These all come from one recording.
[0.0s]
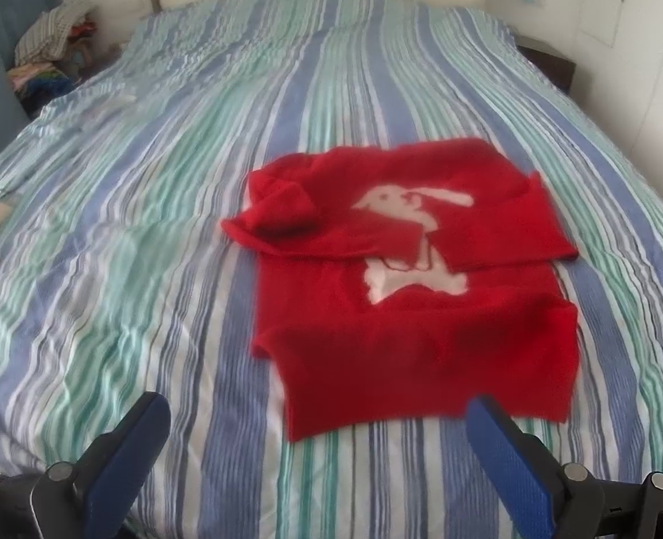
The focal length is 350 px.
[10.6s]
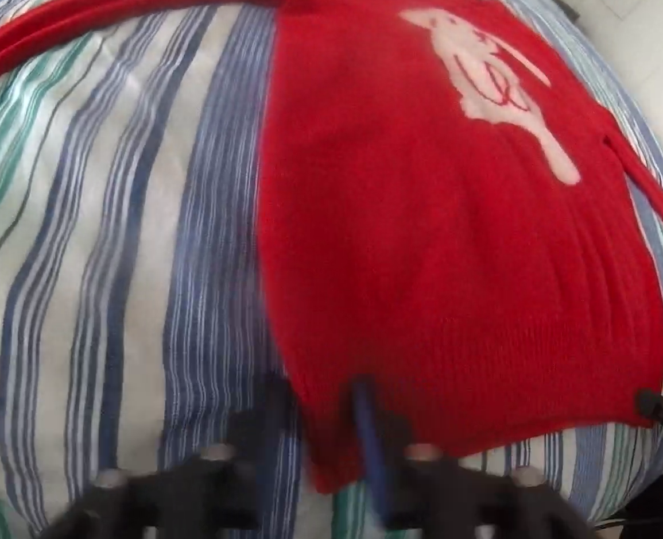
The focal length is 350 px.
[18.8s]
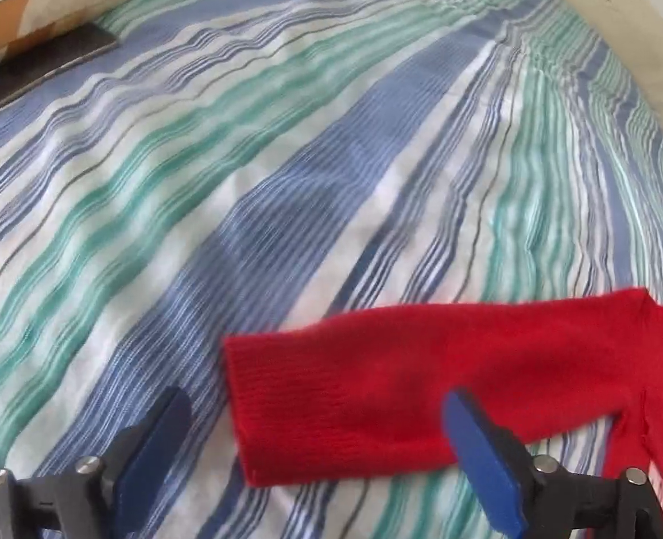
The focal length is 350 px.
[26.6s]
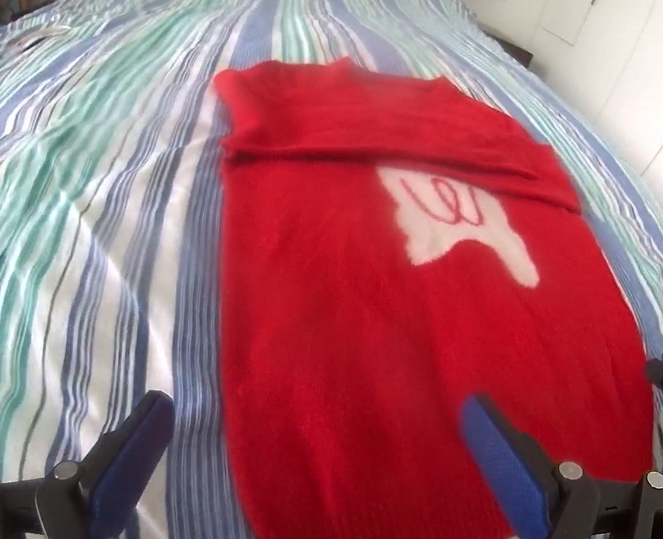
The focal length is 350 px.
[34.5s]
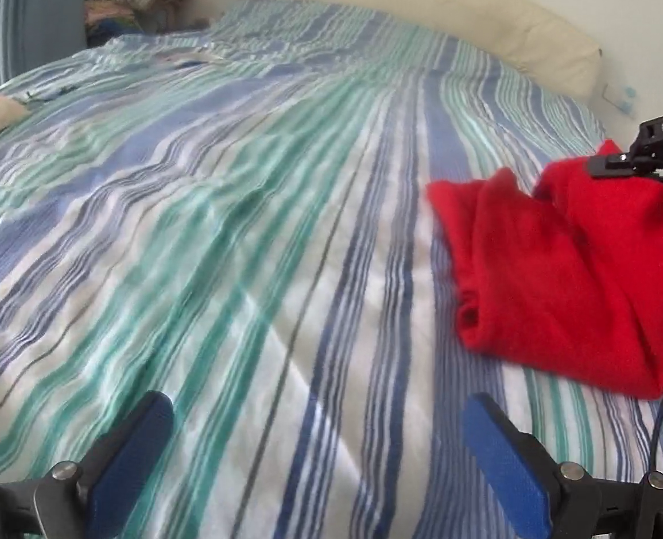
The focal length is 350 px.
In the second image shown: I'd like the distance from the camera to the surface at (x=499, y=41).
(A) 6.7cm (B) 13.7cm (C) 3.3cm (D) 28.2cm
D
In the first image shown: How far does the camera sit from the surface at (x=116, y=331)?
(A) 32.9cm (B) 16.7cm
A
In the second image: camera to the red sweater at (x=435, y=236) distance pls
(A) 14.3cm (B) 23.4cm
A
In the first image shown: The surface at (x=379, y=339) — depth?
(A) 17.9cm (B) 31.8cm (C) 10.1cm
B
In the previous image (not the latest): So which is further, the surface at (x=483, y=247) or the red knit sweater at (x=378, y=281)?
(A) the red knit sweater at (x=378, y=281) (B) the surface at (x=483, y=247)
B
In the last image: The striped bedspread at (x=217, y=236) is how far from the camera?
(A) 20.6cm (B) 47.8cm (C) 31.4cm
A
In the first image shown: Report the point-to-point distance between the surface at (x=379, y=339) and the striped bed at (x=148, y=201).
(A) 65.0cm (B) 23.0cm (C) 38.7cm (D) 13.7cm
C
